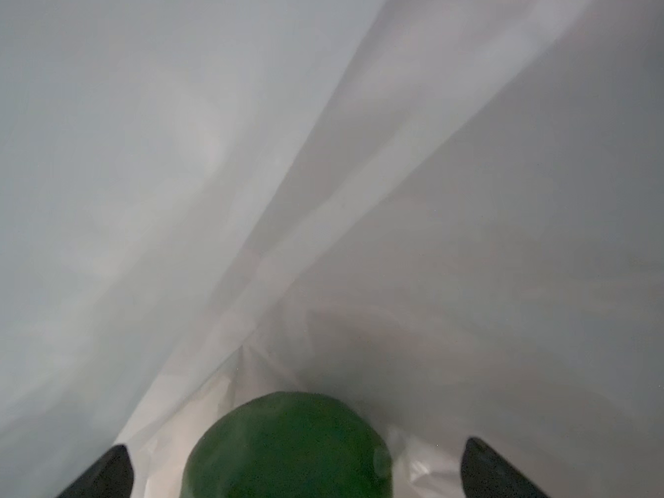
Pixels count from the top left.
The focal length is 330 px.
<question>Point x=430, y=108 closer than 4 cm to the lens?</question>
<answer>No.</answer>
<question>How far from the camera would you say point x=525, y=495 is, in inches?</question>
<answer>Point x=525, y=495 sits about 3.0 in away.</answer>
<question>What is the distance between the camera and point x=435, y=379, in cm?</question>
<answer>Around 11.5 cm.</answer>
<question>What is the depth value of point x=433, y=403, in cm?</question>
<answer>Approximately 11.6 cm.</answer>
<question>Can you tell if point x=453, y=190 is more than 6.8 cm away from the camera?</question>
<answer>Yes.</answer>
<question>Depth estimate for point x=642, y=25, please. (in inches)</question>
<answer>Maybe 3.4 in.</answer>
